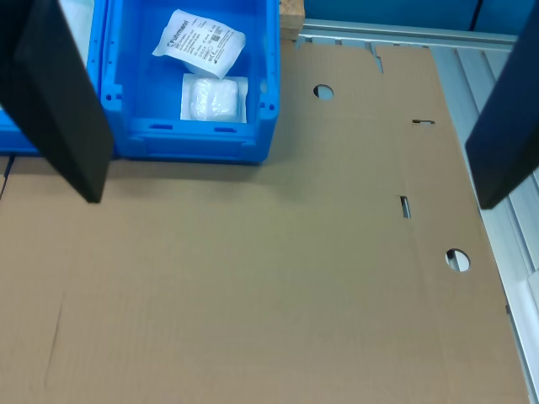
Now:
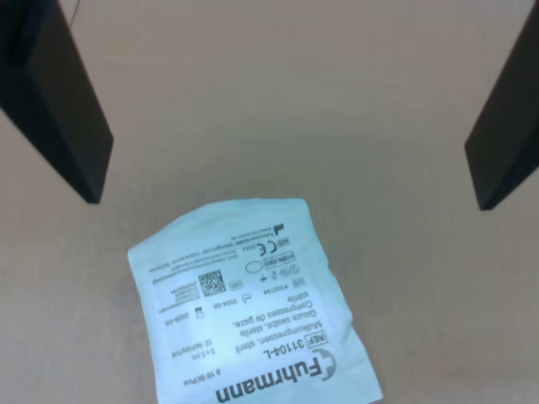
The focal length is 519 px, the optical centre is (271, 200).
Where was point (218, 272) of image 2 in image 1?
out of view
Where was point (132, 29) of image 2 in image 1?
[96, 358]
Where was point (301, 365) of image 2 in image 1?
out of view
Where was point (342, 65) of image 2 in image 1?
[235, 376]
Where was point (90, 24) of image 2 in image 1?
[67, 357]
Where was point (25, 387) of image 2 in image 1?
out of view
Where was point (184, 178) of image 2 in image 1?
out of view
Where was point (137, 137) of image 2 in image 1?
out of view
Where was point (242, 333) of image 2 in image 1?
out of view
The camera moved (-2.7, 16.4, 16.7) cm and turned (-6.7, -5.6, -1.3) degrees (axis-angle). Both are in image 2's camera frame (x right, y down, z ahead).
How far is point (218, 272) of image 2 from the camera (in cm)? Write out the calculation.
Same point in image 1: out of view, so can't triangulate
Depth ≈ 18.9 cm
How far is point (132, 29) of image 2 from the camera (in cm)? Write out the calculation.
Same point in image 1: (96, 358)
Lens distortion: small
Corrected for the turn = (96, 358) rotated by (6.7, 5.6, 1.3) degrees = (152, 287)
Parallax in y = 287 − 29 = 258 px
Pixels from centre = 287 − 200 = 87 px
Depth = (focal length × move down − pixels from centre × move ahead) ÷ parallax = (519 × 16.4 − 87 × 16.7) ÷ 258 = (8511.6 − 1452.9) ÷ 258 = 7058.7 ÷ 258 = 27.4 cm
